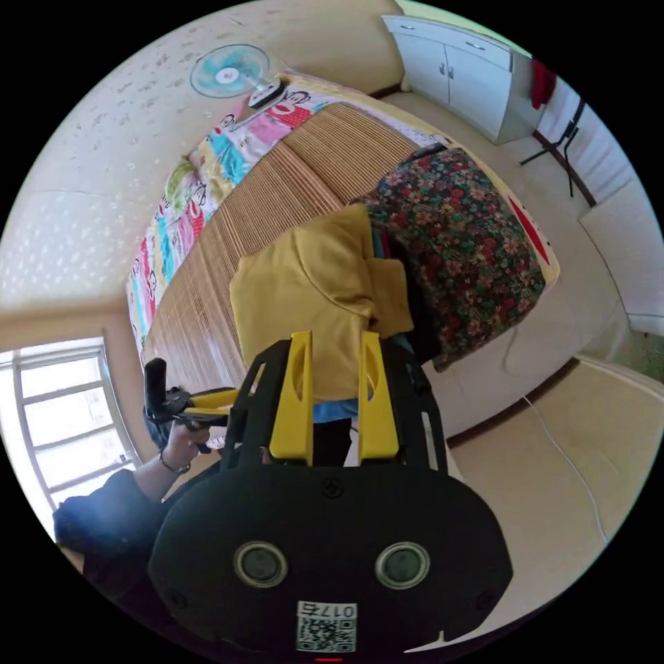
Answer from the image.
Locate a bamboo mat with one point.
column 277, row 187
